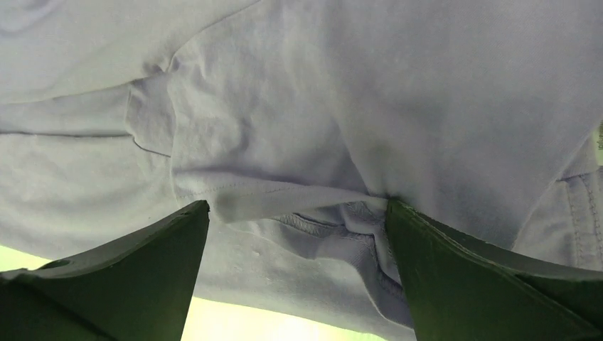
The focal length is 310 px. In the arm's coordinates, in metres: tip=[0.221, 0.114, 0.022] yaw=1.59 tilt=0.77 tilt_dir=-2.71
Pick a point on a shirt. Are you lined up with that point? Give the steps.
Shirt: at (334, 227)
Going straight down, the gripper lands at: (302, 203)
Error right in the image ~ 0.016 m
Error up in the image ~ -0.012 m
Image right, in the arm's axes = (cos(yaw), sin(yaw)) = (cos(1.59), sin(1.59)) = (-0.019, 1.000)
Image up, in the arm's axes = (-sin(yaw), cos(yaw)) = (-1.000, -0.019)
Move = error right * image right + error up * image up = 0.016 * (-0.019, 1.000) + (-0.012) * (-1.000, -0.019) = (0.012, 0.016) m
Goal = tip + move = (0.221, 0.114) + (0.012, 0.016) = (0.233, 0.130) m
Distance to move = sqrt(0.012**2 + 0.016**2) = 0.02000 m
Lined up (within 0.02 m)? 0.02000 >= 0.02, so no
